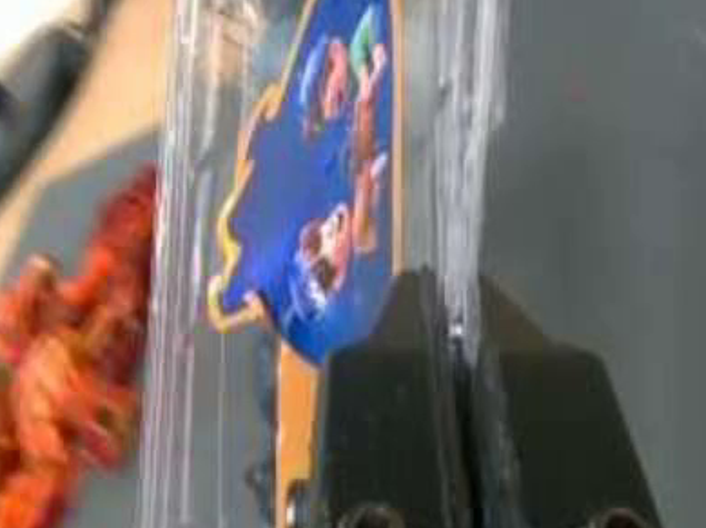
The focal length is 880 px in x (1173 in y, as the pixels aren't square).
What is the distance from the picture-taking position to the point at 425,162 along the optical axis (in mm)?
158

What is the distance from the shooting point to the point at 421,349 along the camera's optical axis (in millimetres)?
121

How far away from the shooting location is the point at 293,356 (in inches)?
6.59

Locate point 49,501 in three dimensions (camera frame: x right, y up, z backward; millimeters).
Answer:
(-157, -93, -457)

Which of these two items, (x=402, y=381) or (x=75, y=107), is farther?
(x=75, y=107)

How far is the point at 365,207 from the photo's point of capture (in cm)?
16.4

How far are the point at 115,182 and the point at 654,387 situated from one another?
1.466ft

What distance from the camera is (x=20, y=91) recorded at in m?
0.80

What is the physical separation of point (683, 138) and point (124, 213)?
0.33m

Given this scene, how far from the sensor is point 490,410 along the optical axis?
4.46 inches

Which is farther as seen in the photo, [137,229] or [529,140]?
[137,229]

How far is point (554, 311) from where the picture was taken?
303 millimetres

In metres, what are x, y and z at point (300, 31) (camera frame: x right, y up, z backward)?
(-0.011, 0.036, -0.187)

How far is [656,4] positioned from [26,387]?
1.182 ft

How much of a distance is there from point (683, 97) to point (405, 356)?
8.89 inches

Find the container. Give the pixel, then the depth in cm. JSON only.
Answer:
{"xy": [323, 93], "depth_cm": 17.7}

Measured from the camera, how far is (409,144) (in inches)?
6.34

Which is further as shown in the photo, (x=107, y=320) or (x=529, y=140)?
(x=107, y=320)
